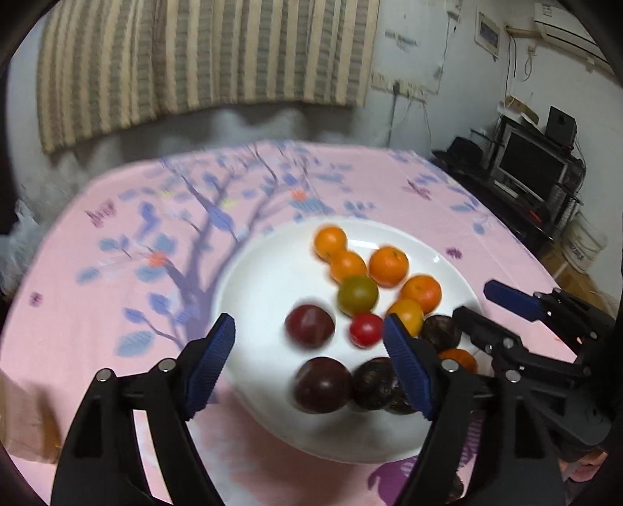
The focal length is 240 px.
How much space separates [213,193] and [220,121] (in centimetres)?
64.6

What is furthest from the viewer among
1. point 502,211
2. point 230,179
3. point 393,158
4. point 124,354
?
point 502,211

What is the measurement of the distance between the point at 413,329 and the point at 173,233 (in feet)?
0.982

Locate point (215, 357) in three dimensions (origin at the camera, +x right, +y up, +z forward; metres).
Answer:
(-0.038, -0.041, 0.086)

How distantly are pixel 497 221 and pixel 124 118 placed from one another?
1.106 metres

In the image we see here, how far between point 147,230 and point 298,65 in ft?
2.695

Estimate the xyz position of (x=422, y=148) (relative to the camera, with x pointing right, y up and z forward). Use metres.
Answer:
(0.619, 0.585, 1.101)

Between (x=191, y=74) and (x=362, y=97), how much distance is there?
2.062 ft

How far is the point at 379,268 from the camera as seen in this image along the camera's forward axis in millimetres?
236

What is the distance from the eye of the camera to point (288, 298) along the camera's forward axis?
0.227 m

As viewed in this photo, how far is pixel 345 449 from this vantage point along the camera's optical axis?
0.368ft

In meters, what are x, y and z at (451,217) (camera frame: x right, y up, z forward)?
(0.263, 0.071, 0.381)

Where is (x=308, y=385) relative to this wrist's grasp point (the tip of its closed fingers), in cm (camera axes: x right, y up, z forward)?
(0.0, -4.5, 0.2)

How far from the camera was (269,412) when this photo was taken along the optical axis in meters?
0.128

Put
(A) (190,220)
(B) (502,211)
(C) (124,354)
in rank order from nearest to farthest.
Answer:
(C) (124,354)
(A) (190,220)
(B) (502,211)

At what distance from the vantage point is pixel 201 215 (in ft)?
1.031

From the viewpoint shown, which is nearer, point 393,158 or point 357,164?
point 357,164

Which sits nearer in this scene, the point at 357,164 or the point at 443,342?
the point at 443,342

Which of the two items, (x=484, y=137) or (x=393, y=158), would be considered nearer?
(x=393, y=158)

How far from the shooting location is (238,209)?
332mm

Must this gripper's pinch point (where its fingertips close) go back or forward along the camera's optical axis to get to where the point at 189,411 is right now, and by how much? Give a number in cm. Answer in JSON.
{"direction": "back", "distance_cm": 7.3}

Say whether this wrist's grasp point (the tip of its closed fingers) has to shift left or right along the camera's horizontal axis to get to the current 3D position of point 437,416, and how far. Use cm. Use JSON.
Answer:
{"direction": "right", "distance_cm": 3.8}

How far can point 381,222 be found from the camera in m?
0.348

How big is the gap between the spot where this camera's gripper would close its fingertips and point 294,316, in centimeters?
4.5

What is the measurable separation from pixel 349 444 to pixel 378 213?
325 mm

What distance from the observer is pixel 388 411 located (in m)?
0.148

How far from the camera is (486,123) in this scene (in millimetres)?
1016
